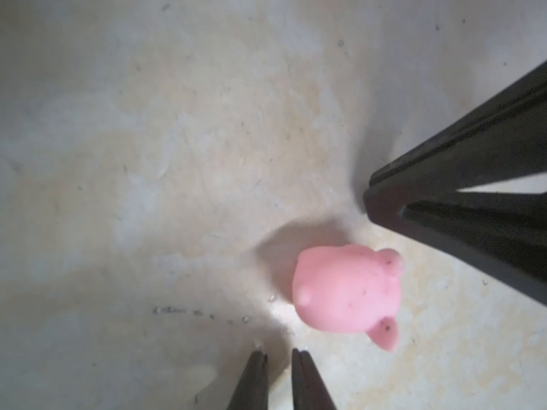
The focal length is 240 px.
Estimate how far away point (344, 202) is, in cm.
10.2
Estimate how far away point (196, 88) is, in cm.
7.9
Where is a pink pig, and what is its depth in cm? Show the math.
Pixel: (346, 279)
Opposite edges: (292, 287), (400, 301)
Span in the image = sqrt((400 - 292)**2 + (301 - 287)**2) = 109 px
Physical span ~ 3.6 cm
Distance = focal length * physical span / span in the image = 240 * 3.6 / 109 = 7.9 cm
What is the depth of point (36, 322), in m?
0.069
